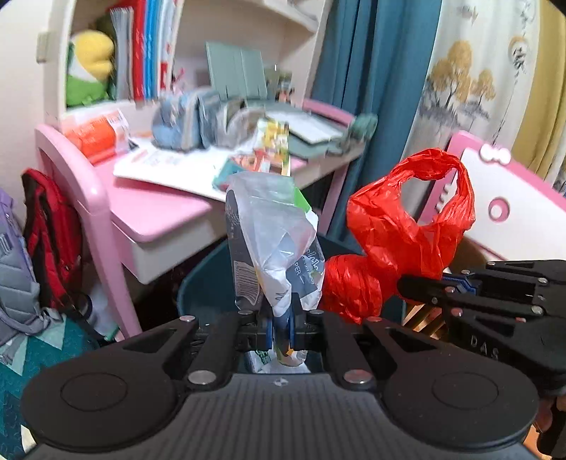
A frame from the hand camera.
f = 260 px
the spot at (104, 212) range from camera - 29.6 centimeters.
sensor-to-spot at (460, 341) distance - 10.9 centimeters.
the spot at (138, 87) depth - 48.8 centimeters.
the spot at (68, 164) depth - 27.9 centimeters.
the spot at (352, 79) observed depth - 106.0 centimeters.
